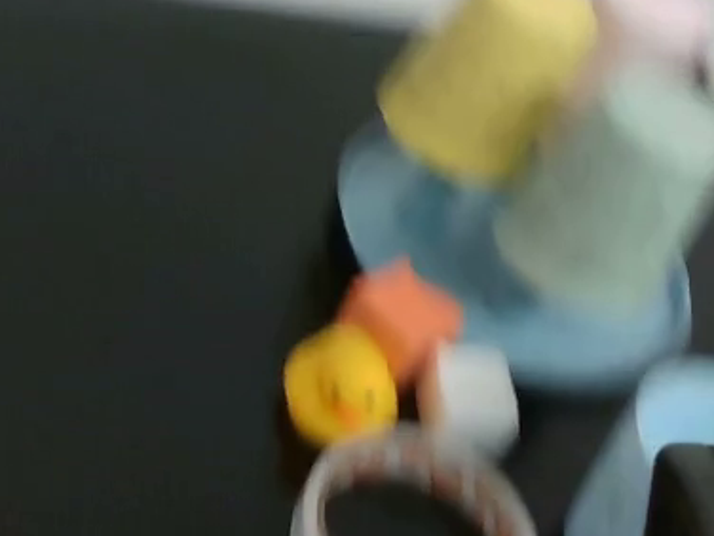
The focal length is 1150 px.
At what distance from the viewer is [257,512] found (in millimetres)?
447

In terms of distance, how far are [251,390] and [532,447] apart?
0.131 meters

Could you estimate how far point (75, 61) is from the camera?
2.053 ft

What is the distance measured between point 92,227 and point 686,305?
0.330 metres

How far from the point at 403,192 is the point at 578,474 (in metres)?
0.174

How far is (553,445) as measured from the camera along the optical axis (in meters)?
0.533

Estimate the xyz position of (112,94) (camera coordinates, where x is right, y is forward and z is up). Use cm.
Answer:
(-13.2, 61.7, 9.4)

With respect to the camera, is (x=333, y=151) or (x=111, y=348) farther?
(x=333, y=151)

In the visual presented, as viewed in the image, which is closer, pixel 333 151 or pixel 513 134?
pixel 513 134

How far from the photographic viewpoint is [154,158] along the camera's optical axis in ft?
1.933

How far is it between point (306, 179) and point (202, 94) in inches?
3.23

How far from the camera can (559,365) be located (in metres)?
0.560

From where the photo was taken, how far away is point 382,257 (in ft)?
1.896

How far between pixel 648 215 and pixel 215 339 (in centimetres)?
19.0

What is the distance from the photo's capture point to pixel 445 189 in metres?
0.597

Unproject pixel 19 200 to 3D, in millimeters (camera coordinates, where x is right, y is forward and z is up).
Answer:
(-156, 528, 31)

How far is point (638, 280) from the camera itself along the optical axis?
0.479 meters

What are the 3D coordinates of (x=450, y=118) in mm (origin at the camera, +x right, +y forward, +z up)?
(43, 525, 68)

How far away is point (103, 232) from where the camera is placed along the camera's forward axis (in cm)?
53.2

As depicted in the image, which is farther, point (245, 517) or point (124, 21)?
point (124, 21)

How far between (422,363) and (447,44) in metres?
0.148
